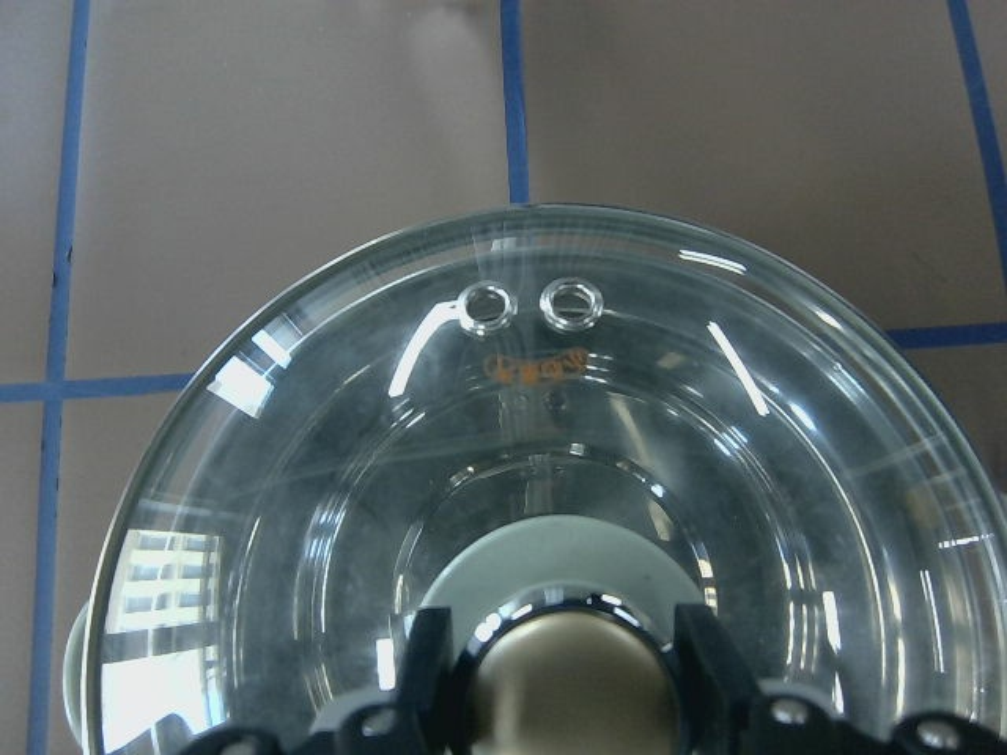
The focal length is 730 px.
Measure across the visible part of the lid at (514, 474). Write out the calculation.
Real size ≈ 21.4 cm
Edge pixels: (130, 484), (975, 463)
Size in pixels = √((975 − 130)² + (484 − 463)²) = 845 px
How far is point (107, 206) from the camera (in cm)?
38.8
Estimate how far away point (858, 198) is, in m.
0.365
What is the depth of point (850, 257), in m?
0.360
